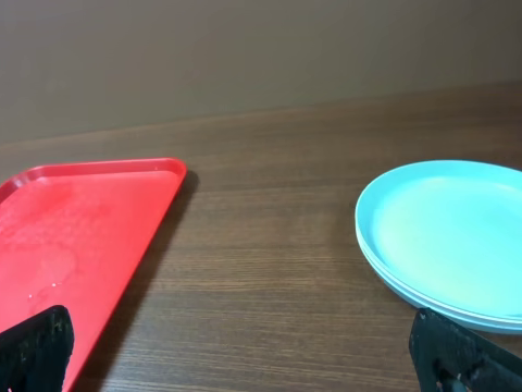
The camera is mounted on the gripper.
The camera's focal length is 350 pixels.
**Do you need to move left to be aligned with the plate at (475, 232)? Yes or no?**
no

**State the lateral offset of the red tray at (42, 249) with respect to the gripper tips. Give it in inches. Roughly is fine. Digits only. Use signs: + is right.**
-9

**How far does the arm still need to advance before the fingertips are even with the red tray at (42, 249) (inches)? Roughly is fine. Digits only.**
10

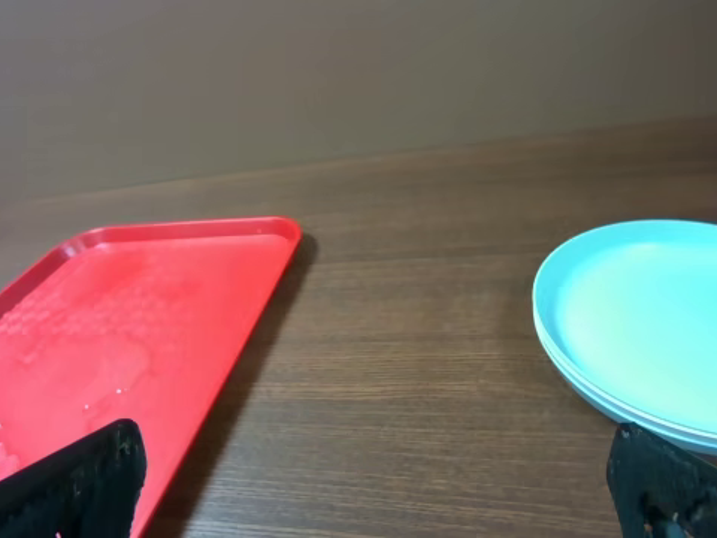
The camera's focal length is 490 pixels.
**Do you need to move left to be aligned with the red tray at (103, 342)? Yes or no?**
yes

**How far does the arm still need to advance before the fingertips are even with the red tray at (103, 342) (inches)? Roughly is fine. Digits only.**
10

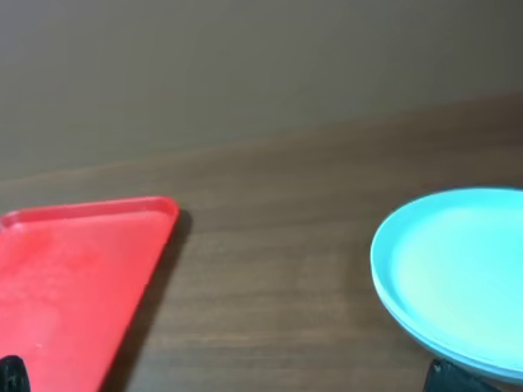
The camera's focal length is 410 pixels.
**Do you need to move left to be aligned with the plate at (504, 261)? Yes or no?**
no

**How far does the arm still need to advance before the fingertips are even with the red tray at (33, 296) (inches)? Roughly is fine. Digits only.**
11

